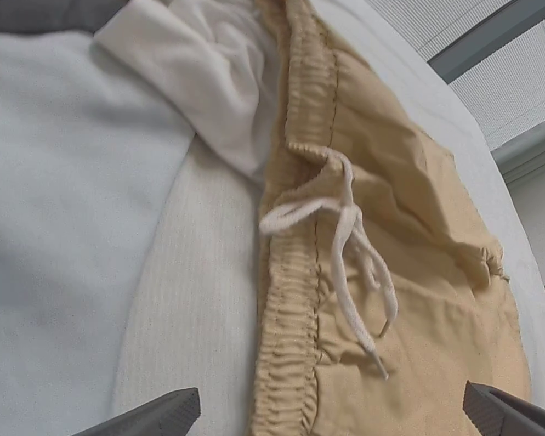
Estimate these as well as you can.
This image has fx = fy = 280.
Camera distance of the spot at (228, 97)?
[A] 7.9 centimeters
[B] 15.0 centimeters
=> B
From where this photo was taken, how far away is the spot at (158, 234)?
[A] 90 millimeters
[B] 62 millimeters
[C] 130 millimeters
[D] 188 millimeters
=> C
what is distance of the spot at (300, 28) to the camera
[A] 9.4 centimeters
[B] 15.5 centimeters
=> B
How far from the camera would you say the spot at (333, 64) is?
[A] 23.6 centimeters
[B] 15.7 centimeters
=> B
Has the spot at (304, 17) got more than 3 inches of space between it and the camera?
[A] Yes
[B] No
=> A
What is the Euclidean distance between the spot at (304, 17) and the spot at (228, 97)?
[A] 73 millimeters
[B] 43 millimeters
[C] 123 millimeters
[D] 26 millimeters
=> A
